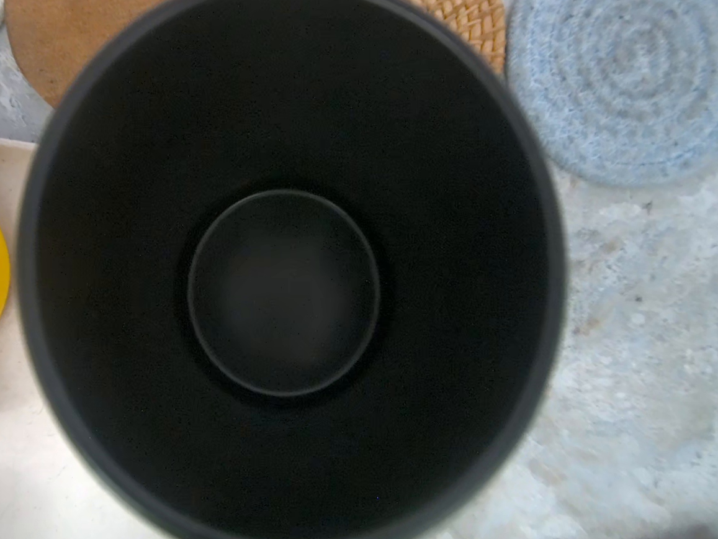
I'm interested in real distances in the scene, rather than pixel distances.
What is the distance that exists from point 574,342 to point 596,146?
0.079m

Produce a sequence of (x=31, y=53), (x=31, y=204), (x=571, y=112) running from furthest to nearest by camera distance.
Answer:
(x=571, y=112)
(x=31, y=53)
(x=31, y=204)

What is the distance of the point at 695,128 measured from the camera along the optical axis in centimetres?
20.4

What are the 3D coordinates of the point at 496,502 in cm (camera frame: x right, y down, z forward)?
(5.7, 9.5, 20.0)

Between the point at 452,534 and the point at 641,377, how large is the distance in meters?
0.104

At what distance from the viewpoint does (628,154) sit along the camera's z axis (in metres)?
0.200

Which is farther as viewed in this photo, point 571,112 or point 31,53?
point 571,112

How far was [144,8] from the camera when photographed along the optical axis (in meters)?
0.159

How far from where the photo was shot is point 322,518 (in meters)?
0.070

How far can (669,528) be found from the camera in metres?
0.212

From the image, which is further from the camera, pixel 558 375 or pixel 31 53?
pixel 558 375

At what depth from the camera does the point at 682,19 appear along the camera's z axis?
20.5 centimetres

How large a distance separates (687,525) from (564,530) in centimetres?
5.2

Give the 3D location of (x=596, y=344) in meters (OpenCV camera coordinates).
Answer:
(0.100, 0.030, 0.206)

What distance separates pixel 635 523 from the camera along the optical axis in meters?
0.210

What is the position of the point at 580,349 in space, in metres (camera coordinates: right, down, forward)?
(0.093, 0.032, 0.205)

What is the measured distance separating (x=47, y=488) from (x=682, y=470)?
0.905 ft

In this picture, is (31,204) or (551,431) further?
(551,431)

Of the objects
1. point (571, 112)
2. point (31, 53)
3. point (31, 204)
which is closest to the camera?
point (31, 204)

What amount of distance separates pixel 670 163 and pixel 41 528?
12.13 inches

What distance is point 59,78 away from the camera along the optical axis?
154 mm

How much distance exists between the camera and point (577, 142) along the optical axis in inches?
7.74

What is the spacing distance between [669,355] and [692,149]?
0.270 ft
